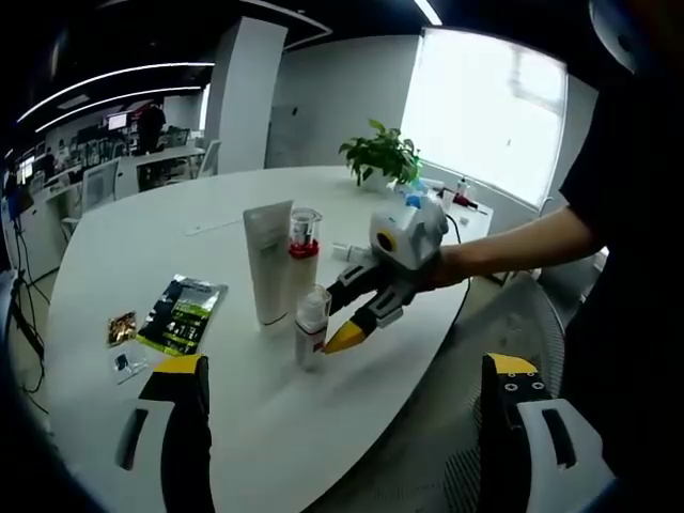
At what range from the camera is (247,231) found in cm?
20.1

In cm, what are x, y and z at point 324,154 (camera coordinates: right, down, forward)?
(-31.3, -145.3, 299.2)

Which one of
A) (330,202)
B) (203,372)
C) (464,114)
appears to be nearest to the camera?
(203,372)

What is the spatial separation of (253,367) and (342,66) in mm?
3445

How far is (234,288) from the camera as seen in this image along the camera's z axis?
35.9 cm

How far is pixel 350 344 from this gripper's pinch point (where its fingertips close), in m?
0.116

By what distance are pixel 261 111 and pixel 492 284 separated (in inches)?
139.75

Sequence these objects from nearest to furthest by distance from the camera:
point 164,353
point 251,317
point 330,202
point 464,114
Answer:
1. point 164,353
2. point 251,317
3. point 330,202
4. point 464,114

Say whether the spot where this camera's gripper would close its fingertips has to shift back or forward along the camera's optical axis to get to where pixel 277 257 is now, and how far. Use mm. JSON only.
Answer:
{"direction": "forward", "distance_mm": 117}

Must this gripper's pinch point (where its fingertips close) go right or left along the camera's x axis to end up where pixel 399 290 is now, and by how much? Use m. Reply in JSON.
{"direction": "right", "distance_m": 0.062}

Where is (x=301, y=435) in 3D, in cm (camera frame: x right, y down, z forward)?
(-4.8, 19.3, 18.4)

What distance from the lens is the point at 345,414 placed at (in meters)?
0.216

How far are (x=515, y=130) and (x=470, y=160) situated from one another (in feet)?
2.117

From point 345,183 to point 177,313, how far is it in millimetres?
1027

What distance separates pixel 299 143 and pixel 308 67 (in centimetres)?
132.9

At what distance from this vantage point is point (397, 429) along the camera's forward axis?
20.7 centimetres

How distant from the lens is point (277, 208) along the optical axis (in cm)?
21.5

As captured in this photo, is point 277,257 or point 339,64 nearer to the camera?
point 277,257

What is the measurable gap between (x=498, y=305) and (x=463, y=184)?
1360 millimetres

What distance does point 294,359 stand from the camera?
271 millimetres

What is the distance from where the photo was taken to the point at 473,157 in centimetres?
194.0

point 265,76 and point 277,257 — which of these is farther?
point 265,76

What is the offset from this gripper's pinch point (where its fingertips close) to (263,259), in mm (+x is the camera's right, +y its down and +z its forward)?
(-84, -47, 102)

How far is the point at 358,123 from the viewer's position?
253.0cm

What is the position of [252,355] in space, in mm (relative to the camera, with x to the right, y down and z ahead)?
(-124, 131, 261)

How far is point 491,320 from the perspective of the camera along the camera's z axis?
0.291 m

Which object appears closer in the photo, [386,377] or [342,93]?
[386,377]
